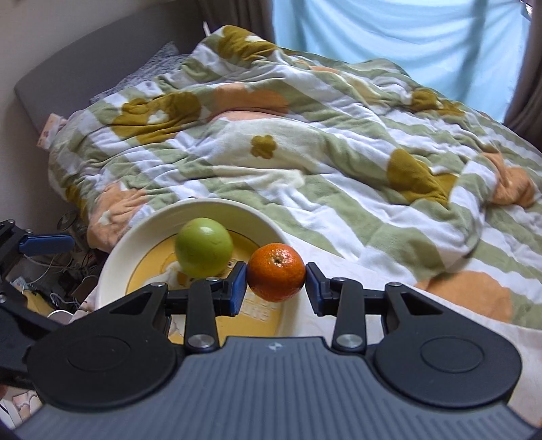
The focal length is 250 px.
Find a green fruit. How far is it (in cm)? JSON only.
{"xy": [204, 247], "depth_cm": 20.0}
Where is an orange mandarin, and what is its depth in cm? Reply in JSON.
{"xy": [276, 272], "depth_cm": 12.4}
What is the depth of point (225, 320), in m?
0.199
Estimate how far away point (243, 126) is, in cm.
61.6
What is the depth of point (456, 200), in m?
0.411
